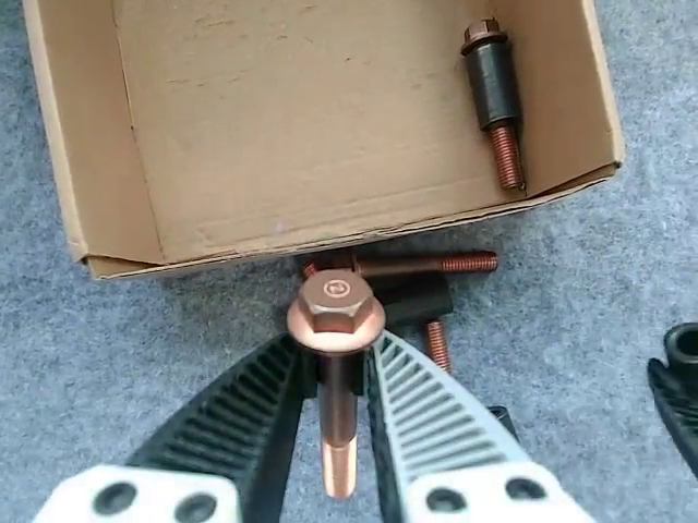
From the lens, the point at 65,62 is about 17 centimeters away.
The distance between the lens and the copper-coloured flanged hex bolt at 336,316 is 11 centimeters.
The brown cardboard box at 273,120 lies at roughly 22 centimeters from the camera.
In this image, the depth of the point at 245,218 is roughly 22 centimeters.
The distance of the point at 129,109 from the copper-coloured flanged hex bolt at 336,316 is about 17 centimeters.
